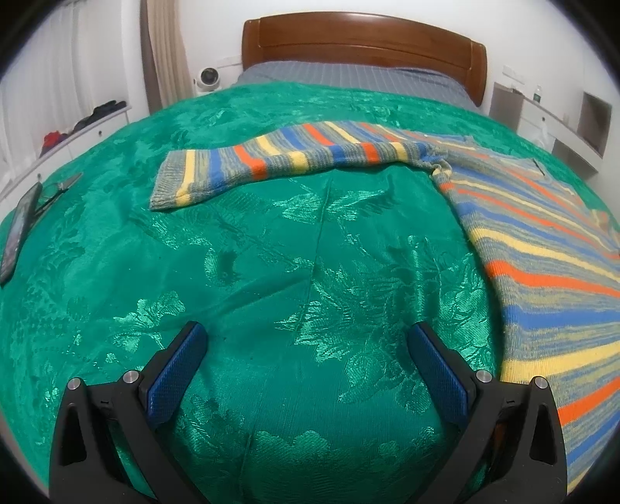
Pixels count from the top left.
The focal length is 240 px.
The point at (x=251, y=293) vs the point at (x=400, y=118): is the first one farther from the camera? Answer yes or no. No.
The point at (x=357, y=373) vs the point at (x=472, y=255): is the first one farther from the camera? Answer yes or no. No.
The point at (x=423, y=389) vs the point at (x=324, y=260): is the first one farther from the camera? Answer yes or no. No.
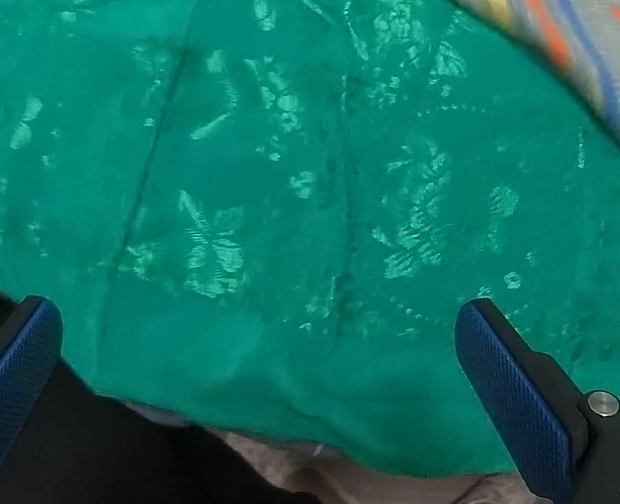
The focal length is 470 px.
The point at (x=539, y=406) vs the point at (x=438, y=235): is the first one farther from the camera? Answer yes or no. No.
